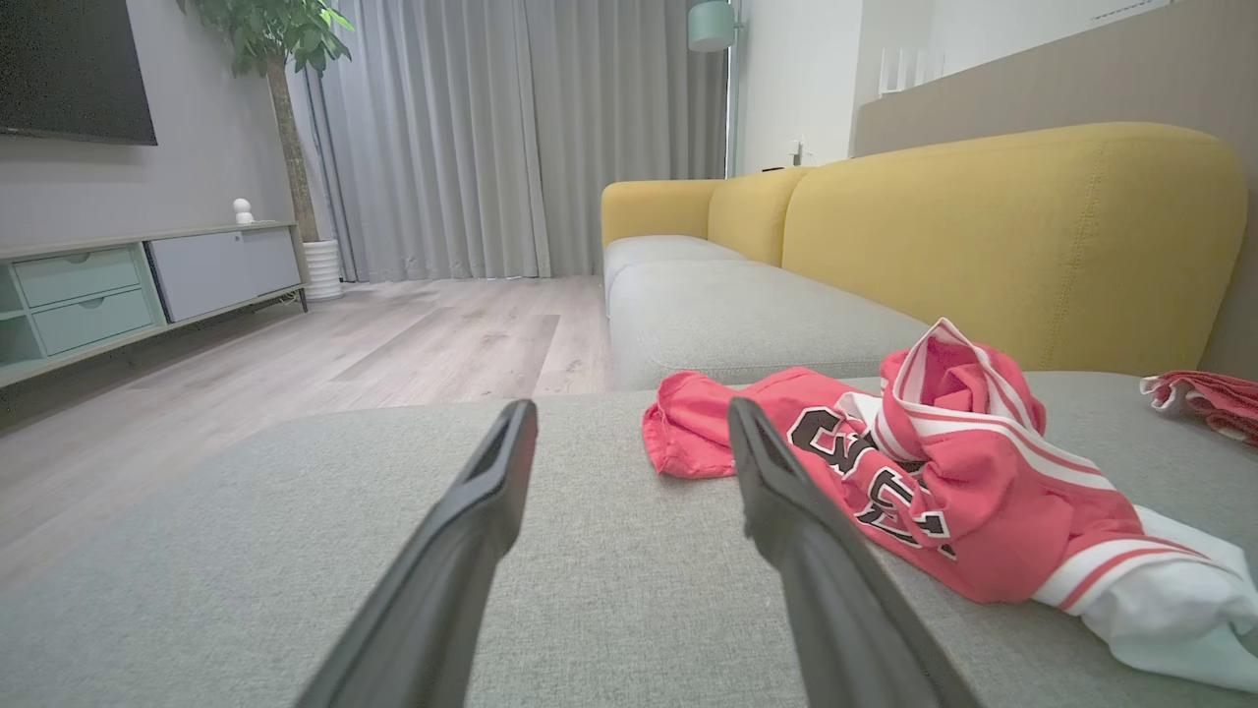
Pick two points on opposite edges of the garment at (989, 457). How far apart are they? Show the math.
Actual size ~ 11.6 cm
Endpoints: (940, 579), (1022, 377)
Apparent size = sqrt((1022 - 940)**2 + (579 - 377)**2) = 218 px
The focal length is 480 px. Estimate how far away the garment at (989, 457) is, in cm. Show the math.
Distance = focal length * actual size / apparent size = 480 * 11.6 / 218 = 25.5 cm
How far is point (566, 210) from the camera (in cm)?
367.8
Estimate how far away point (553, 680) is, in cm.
20.2
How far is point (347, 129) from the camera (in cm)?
339.3
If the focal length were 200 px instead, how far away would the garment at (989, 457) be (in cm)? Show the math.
Distance = focal length * actual size / apparent size = 200 * 11.6 / 218 = 10.6 cm
